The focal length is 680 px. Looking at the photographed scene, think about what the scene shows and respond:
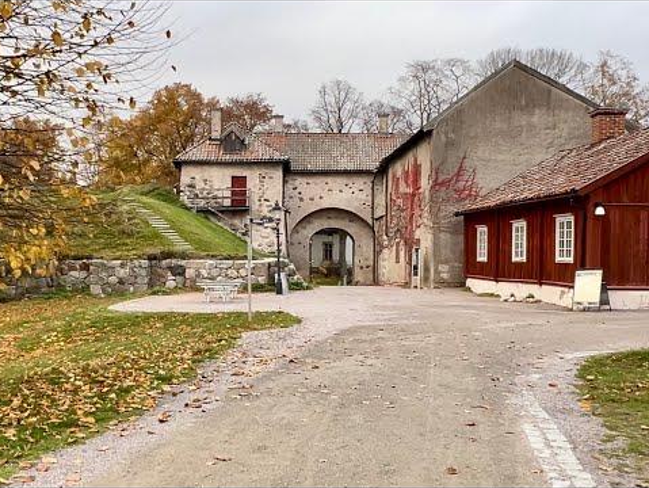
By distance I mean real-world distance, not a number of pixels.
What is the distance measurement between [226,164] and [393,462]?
35614 mm

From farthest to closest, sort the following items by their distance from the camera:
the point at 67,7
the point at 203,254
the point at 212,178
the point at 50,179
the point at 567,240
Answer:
1. the point at 212,178
2. the point at 203,254
3. the point at 567,240
4. the point at 50,179
5. the point at 67,7

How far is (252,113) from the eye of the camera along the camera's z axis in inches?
2071

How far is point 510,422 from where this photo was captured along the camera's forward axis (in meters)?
6.99

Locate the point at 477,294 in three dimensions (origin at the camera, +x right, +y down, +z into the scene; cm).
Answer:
(558, 186, 2526)

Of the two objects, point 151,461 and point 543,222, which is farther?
point 543,222

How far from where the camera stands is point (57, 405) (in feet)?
24.7

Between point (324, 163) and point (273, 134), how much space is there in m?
4.38

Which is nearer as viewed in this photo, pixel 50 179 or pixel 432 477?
pixel 432 477

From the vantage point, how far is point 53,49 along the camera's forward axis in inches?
251

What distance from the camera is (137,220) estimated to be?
2760 centimetres

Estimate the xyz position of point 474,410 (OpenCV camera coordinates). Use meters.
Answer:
(1.63, 1.81, 7.53)

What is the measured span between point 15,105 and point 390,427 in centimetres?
503

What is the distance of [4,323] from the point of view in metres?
16.8

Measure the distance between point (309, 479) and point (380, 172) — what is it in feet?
119

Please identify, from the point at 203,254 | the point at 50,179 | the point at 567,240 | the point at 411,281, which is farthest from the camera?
the point at 411,281

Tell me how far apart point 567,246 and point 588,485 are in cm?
1633

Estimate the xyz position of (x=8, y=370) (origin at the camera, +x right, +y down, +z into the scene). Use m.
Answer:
(-5.09, 2.04, 10.67)

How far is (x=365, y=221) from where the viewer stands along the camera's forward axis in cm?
4196

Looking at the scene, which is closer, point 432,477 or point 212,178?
point 432,477

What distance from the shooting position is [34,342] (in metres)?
13.8

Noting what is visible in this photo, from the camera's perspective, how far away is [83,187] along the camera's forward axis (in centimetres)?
757

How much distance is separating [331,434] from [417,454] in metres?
0.95
